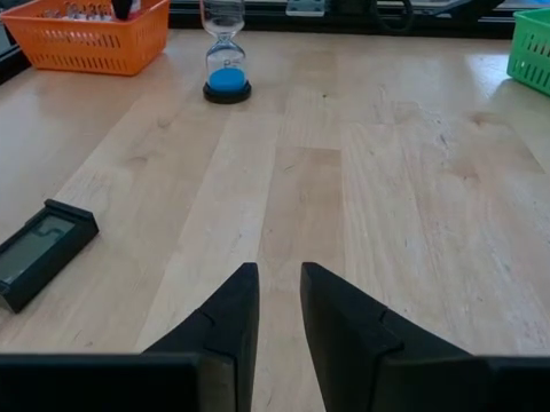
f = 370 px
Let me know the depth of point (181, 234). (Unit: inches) 8.4 inches
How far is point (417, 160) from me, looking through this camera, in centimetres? 27.8 centimetres
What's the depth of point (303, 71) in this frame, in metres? 0.396 metres
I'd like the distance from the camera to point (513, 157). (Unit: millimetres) 285 millimetres
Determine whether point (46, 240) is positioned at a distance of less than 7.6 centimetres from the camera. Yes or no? no
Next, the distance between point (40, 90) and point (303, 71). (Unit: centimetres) 26.9 centimetres
